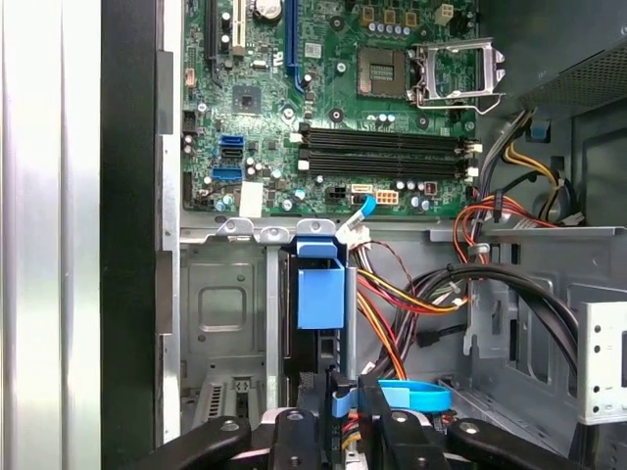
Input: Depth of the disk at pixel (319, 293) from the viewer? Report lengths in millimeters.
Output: 168 millimeters
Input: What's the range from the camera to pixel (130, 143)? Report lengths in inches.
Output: 5.5 inches
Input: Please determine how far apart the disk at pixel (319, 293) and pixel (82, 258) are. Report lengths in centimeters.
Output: 22.2 centimeters
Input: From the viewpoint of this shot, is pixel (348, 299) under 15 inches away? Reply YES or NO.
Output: YES
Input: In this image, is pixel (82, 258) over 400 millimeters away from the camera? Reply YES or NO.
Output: NO
